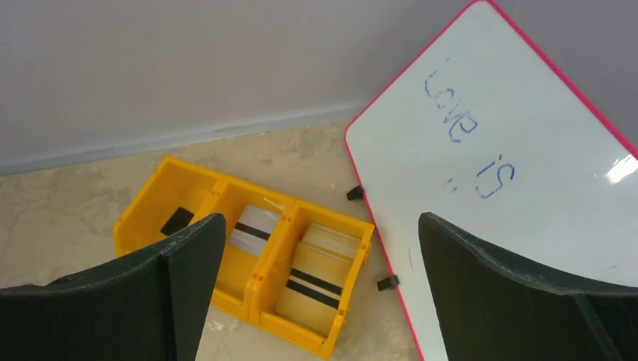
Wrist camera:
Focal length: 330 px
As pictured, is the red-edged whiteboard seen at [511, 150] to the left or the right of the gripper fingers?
Right.
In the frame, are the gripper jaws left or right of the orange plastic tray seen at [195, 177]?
Right.
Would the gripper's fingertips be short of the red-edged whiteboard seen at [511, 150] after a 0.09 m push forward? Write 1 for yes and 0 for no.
1
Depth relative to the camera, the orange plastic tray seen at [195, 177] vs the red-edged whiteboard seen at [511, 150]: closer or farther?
Farther.
